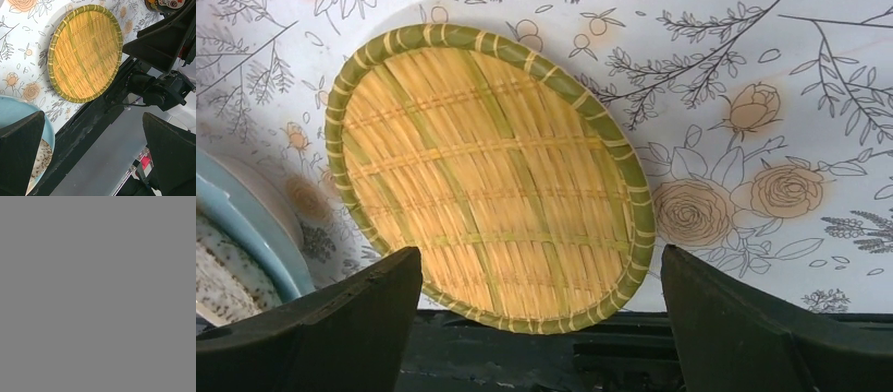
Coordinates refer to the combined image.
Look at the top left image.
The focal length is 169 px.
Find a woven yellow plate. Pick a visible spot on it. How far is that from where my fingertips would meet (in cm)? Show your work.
Where the fingertips would meet: pixel (93, 115), depth: about 14.9 cm
Woven yellow plate: pixel (85, 52), depth: about 31.4 cm
Ahead = object depth - fingertip depth = 31.4 - 14.9 = 16.5 cm
Right of the fingertips: about -1.6 cm
Down from the fingertips: about -9.6 cm
Total distance = sqrt(ahead^2 + right^2 + down^2) = sqrt(16.5^2 + (-1.6)^2 + (-9.6)^2) = 19.2 cm
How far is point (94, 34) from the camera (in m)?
0.307
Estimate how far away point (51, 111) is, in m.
0.319
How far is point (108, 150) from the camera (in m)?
0.550
